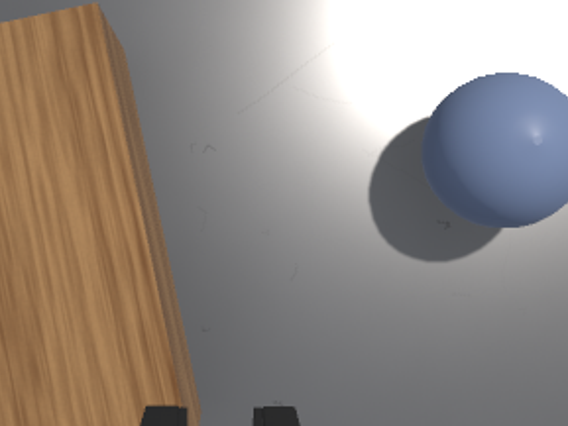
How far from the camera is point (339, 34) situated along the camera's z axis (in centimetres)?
19.4

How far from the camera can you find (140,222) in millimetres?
147

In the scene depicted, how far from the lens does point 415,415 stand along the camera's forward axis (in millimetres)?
193

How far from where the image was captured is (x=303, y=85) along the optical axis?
193 millimetres

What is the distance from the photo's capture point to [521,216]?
0.166 metres

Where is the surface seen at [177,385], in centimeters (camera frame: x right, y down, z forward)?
(-2.4, 3.8, 14.7)

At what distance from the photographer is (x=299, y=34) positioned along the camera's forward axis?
7.59 inches

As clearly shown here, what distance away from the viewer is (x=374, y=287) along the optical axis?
19.3 centimetres

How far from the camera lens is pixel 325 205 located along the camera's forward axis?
192 mm

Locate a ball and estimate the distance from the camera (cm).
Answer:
(506, 150), 15.7 cm
